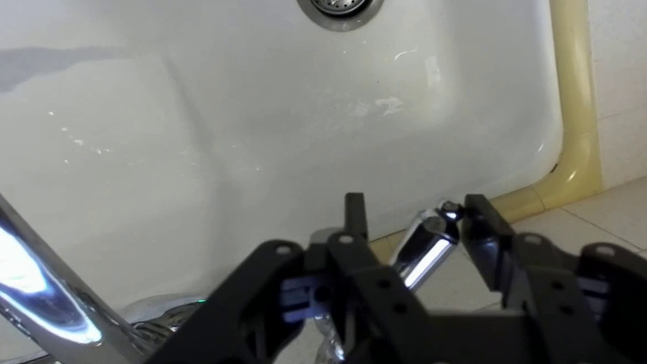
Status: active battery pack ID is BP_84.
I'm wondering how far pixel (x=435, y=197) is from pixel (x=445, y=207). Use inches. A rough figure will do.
10 in

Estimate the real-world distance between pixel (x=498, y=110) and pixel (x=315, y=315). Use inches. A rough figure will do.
15 in

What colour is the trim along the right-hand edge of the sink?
Pale yellow.

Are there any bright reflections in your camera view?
Yes, bright light is glaring off the shiny chrome surface at the lower left.

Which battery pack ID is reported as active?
The active battery pack ID is BP_84.

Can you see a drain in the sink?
Yes, a round metal drain is partly visible at the top of the view.

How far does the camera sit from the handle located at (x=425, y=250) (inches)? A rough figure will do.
7 in

